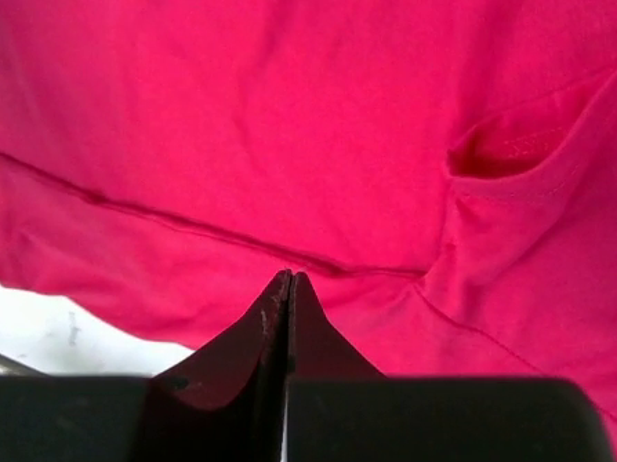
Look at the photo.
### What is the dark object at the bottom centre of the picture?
The gripper

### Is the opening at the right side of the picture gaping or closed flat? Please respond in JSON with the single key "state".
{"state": "gaping"}

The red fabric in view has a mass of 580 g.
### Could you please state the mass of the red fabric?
580 g

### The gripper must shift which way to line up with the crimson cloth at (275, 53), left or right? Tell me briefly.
Left, judging by the image.

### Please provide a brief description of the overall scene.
A bright pinkish-red piece of fabric with visible seams fills most of the view, and a fold or pocket-like opening appears at the right. A dark gripper extends into the picture from the bottom edge. A pale, blurry surface is visible at the lower left.

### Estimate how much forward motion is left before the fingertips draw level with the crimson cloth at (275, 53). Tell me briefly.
5.8 inches more.

